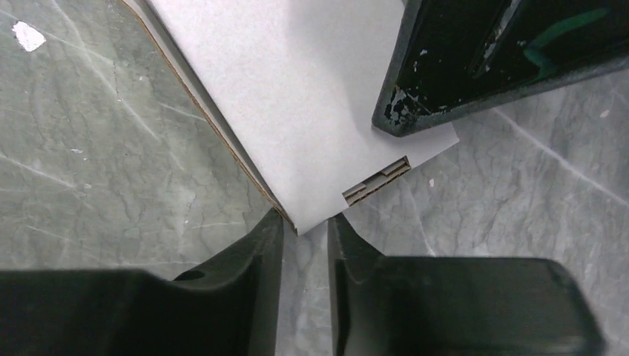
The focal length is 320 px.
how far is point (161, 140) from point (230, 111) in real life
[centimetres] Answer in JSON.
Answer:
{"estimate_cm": 4}
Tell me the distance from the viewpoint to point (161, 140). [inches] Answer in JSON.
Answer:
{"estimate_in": 5}
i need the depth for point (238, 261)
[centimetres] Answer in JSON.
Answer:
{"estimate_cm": 9}
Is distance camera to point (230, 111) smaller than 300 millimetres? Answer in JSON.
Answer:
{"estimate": true}
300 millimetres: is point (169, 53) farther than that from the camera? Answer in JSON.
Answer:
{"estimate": false}
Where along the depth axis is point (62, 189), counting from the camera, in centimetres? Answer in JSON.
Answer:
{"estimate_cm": 13}
